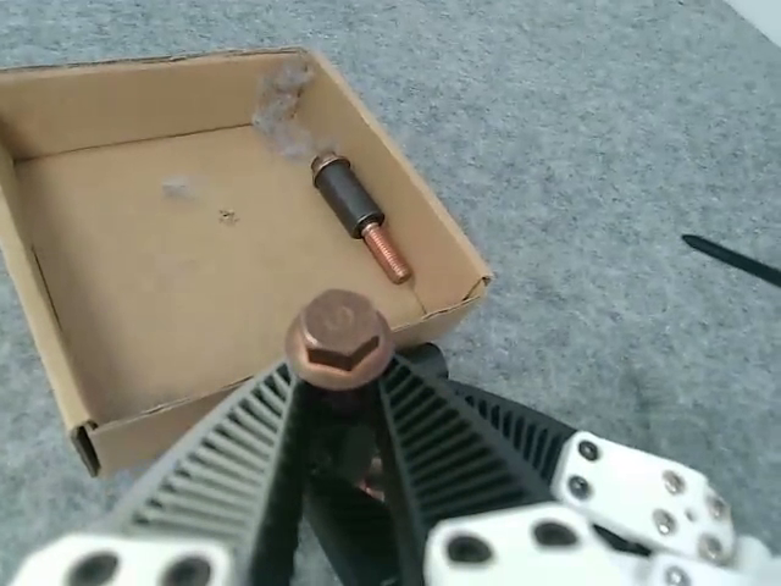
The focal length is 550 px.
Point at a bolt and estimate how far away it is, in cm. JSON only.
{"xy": [343, 336], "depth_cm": 11.0}
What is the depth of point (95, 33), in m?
0.332
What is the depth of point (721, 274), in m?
0.346
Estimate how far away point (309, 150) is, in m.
0.318
